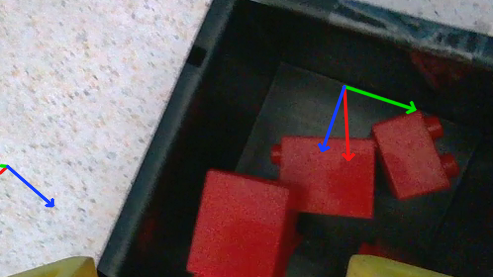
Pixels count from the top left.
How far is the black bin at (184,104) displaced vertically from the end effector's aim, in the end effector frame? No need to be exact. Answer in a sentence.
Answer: On the wrist cam picture, the black bin at (184,104) is away from where the fingers aim, vertically, by 0.02 m up.
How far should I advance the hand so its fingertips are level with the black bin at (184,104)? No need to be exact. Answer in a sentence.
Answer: The axial distance from the jaws to the black bin at (184,104) is 0.06 m.
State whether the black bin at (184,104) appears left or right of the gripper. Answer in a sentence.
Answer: Compared with the jaws, the black bin at (184,104) is off to the left.
